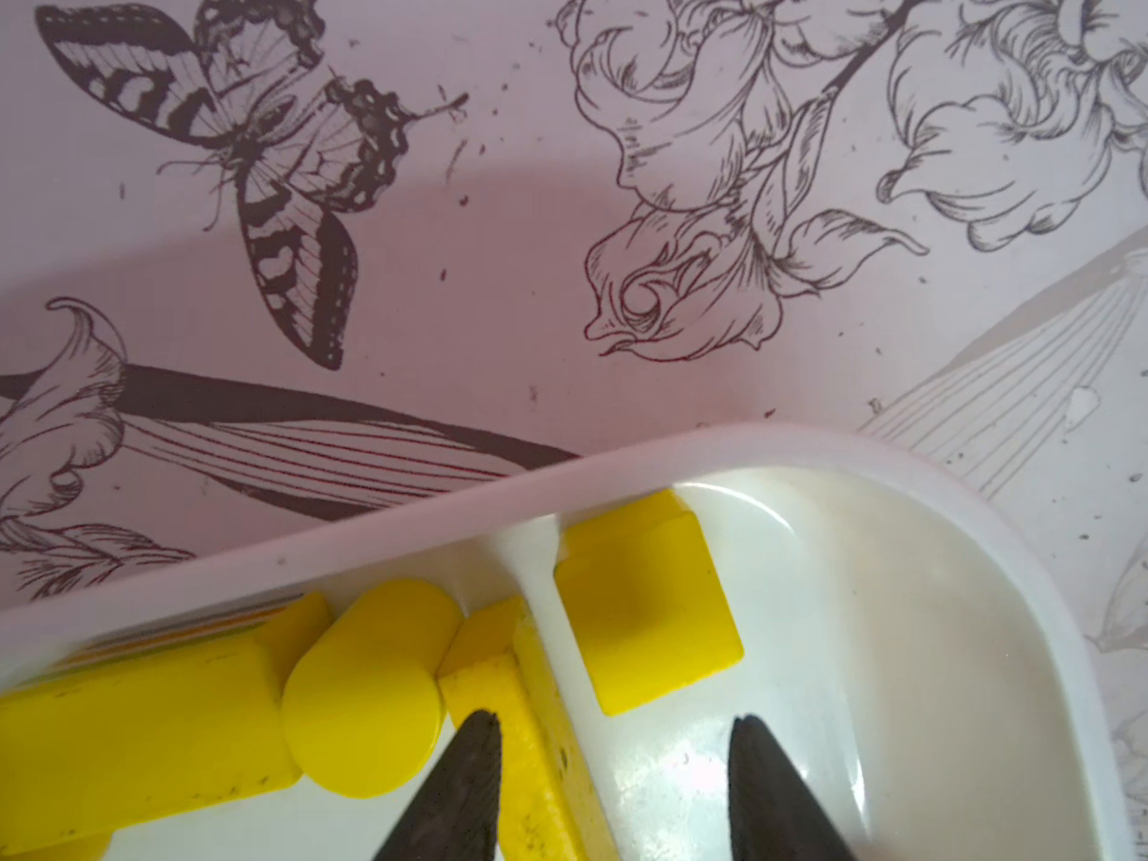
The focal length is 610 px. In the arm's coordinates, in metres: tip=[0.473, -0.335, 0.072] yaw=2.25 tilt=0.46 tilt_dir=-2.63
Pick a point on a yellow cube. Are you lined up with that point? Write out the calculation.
Yellow cube: pixel (638, 583)
Spot straight below the gripper: (609, 681)
Offset right in the image ≈ 0.005 m
Offset up in the image ≈ 0.018 m
Image right, in the arm's axes = (cos(yaw), sin(yaw)) = (cos(2.25), sin(2.25)) = (-0.628, 0.778)
Image up, in the arm's axes = (-sin(yaw), cos(yaw)) = (-0.778, -0.628)
Move = offset right * image right + offset up * image up = 0.005 * (-0.628, 0.778) + 0.018 * (-0.778, -0.628) = (-0.017, -0.007) m
Target = tip + move = (0.473, -0.335) + (-0.017, -0.007) = (0.456, -0.342) m
Distance to move = sqrt((-0.017)^2 + (-0.007)^2) = 0.018 m
Lined up (within 0.02 m)? 0.018 < 0.02, so yes
